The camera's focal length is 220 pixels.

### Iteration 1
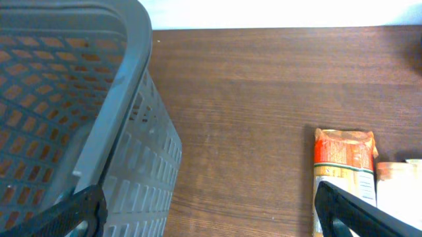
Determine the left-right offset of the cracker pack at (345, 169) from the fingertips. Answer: Right: 8.0 in

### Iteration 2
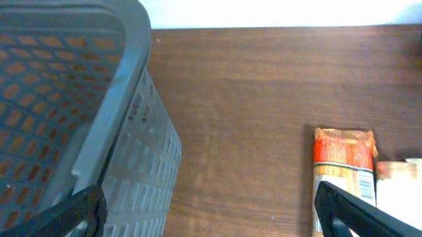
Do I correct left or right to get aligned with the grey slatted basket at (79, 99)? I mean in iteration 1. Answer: Left
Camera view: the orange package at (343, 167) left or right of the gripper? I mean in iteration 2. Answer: Right
